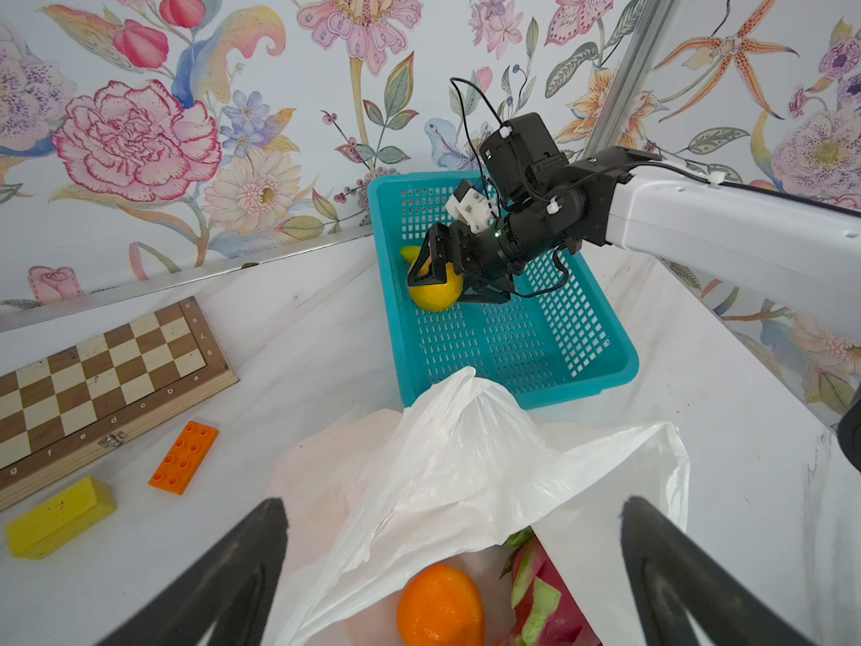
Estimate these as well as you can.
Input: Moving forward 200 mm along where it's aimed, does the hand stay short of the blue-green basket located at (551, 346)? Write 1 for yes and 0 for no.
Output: 1
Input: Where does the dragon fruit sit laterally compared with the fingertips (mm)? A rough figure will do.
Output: right: 74 mm
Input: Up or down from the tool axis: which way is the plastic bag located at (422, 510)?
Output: down
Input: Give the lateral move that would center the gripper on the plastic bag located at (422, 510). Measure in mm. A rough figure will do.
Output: left: 21 mm
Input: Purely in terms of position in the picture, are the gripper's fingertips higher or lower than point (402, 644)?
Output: higher
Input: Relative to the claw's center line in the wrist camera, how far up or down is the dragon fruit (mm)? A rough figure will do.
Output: down: 226 mm
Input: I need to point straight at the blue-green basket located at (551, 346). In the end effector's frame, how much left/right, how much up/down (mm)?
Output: right: 143 mm, down: 181 mm
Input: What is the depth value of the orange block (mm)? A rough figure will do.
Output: around 369 mm
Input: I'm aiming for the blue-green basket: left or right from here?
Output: right
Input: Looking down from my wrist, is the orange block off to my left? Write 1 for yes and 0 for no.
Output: 1
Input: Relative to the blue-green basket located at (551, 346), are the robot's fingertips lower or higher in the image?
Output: lower
